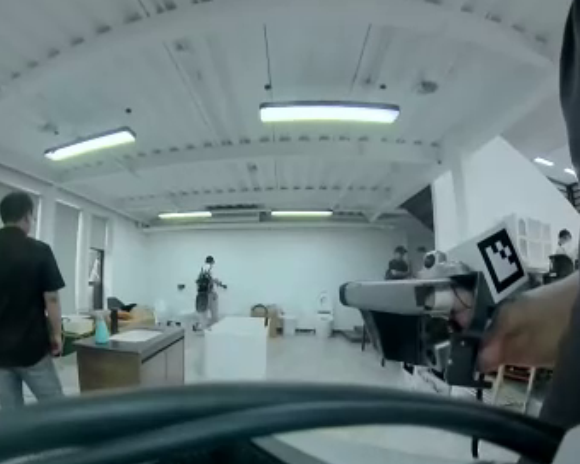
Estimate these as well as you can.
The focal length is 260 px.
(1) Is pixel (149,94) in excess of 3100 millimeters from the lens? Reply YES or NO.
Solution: NO.
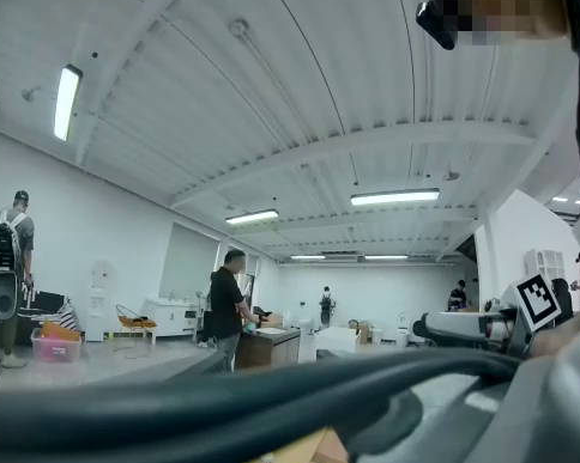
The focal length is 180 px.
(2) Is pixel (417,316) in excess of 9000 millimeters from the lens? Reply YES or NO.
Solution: NO.
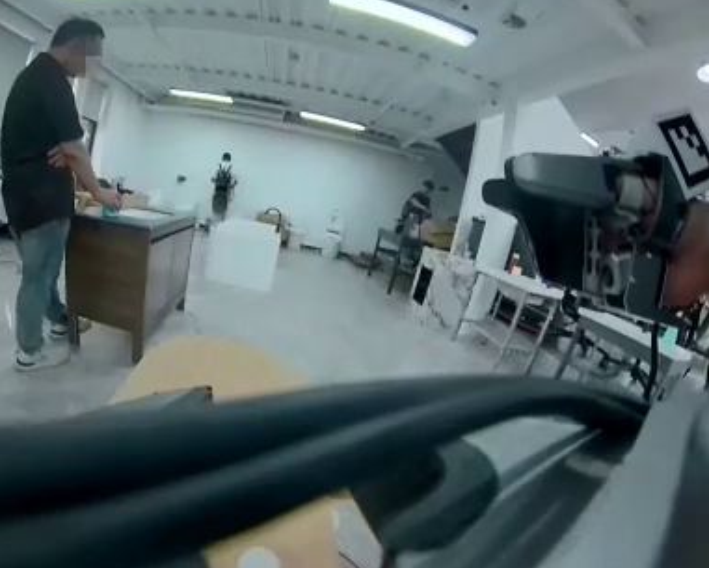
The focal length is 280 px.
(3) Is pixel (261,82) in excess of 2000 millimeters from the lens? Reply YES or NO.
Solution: YES.
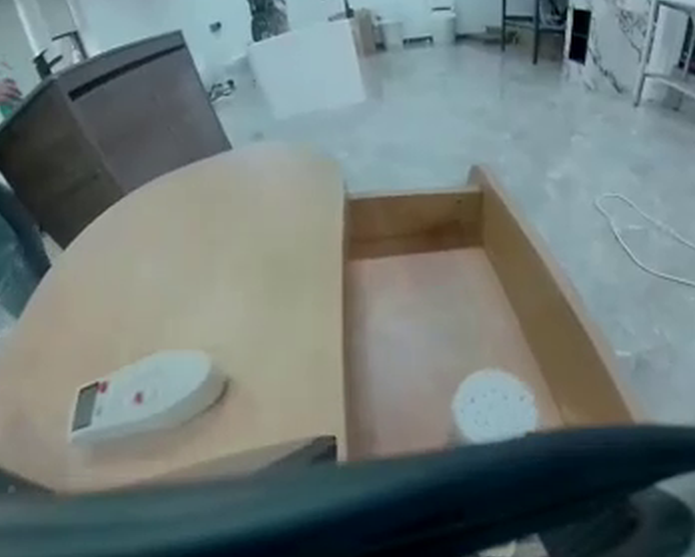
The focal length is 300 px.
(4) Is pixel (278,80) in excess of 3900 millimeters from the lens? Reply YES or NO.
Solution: NO.
